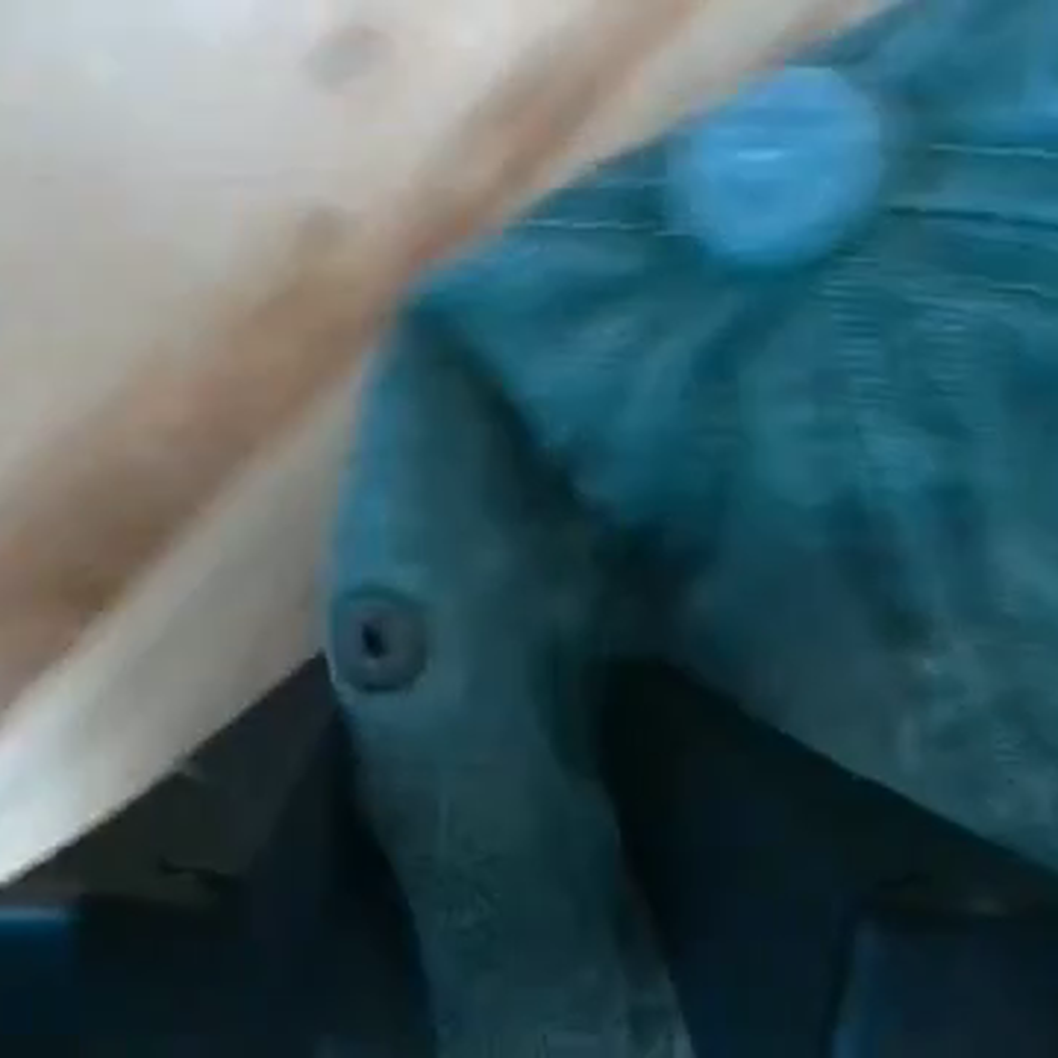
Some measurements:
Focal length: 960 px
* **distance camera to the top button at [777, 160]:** 8.6 centimeters.
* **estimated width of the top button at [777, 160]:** 2.1 centimeters.
